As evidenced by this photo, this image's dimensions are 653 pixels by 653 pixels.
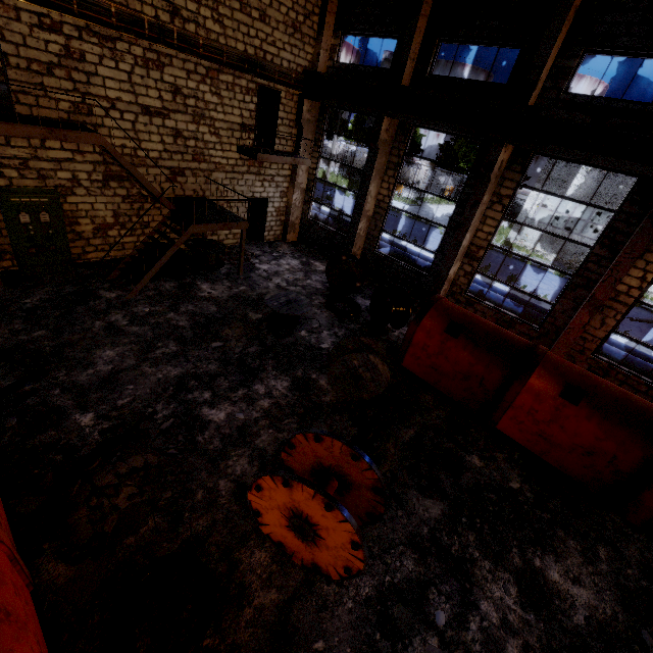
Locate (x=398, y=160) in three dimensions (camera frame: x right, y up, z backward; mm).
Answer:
(2907, 6701, -13195)

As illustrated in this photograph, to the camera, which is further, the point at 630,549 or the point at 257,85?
the point at 257,85

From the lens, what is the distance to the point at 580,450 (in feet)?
24.6

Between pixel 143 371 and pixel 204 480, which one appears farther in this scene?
pixel 143 371

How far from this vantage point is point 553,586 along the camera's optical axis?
5867 mm

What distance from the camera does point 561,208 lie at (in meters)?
43.1

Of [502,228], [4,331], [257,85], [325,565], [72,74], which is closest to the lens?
[325,565]

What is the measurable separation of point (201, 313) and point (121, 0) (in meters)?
8.84

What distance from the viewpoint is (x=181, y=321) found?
973 centimetres

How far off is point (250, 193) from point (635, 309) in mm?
26653

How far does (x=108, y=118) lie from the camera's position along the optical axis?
10039 mm

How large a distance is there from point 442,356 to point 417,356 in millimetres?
754

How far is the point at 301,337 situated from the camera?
34.3ft

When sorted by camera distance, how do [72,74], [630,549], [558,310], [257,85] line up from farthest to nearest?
[257,85]
[558,310]
[72,74]
[630,549]

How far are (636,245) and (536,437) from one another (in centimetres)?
584

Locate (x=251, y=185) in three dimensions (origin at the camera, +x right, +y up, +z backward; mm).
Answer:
(-3408, 6421, -14836)

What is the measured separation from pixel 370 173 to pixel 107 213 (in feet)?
32.3

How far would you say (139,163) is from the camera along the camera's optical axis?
11219 millimetres

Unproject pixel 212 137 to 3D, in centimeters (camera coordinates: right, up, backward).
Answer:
(-437, 728, -1255)

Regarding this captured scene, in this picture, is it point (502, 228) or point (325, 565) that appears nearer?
point (325, 565)

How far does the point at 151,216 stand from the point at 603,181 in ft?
109

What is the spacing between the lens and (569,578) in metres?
5.99

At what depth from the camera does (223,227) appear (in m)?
11.4
